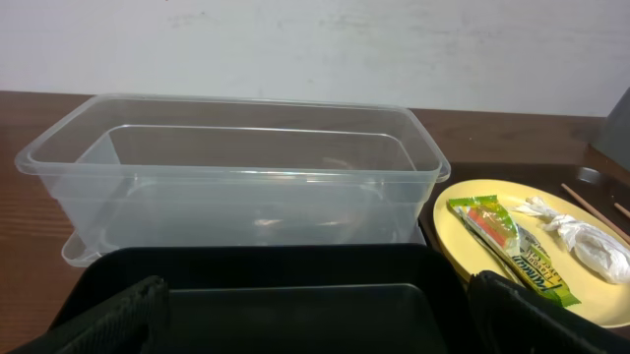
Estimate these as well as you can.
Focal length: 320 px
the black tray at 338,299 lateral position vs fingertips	right by 1.7 centimeters
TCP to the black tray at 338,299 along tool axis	11.6 centimeters
